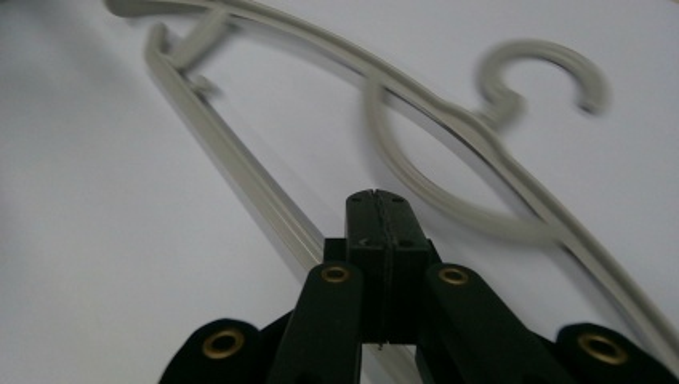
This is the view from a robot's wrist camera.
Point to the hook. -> (535, 50)
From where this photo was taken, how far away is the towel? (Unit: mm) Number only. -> not found
